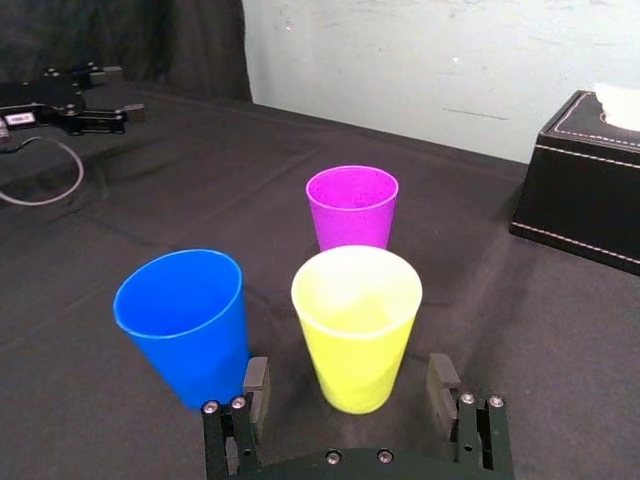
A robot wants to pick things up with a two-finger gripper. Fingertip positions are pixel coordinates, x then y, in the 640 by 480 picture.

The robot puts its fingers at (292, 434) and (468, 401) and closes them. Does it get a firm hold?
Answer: No

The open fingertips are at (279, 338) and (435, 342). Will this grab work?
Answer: Yes

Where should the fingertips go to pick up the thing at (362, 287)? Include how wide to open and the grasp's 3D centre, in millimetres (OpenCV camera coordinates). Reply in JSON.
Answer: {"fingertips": [[279, 322], [435, 326]], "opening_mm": 83, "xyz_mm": [17, 42, 209]}

